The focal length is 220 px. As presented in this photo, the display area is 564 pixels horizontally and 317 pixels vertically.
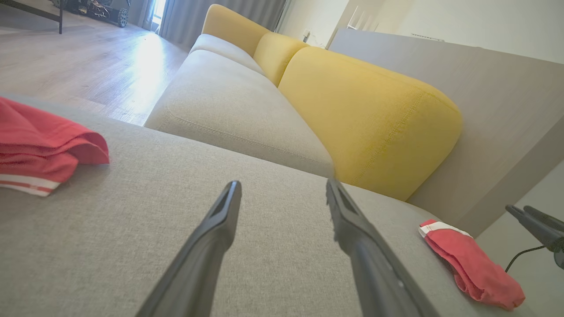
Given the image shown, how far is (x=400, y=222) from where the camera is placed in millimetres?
444

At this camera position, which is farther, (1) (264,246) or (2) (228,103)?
(2) (228,103)

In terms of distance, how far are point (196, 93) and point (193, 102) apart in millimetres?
69

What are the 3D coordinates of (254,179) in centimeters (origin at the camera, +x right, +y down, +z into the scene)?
(-4.3, 1.8, 33.6)

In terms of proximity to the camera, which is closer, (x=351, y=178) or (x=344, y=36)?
(x=351, y=178)

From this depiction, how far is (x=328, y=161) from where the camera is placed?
0.717 metres

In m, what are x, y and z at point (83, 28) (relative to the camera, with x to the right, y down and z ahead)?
(-1.721, -1.212, 1.749)

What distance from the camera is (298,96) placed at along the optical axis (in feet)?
3.975

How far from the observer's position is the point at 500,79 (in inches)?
26.04

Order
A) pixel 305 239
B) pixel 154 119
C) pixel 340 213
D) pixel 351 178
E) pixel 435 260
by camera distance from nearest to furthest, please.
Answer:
pixel 340 213 < pixel 305 239 < pixel 435 260 < pixel 154 119 < pixel 351 178

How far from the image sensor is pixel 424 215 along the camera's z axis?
594 mm

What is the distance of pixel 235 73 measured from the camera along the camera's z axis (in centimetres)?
102.9

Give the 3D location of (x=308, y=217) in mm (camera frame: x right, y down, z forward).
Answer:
(38, 71, 309)

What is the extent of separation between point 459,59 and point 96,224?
1141mm

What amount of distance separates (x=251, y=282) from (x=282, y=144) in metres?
0.461

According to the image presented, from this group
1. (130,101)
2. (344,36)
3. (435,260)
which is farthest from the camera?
(344,36)

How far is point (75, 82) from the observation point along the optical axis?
102.9 centimetres

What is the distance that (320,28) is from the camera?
1892mm

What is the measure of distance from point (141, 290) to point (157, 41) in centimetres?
326.4

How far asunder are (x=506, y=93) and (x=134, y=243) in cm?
99.5

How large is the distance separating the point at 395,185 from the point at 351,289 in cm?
60.6

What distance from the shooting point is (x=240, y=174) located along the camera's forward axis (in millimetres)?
330

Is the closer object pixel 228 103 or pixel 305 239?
pixel 305 239
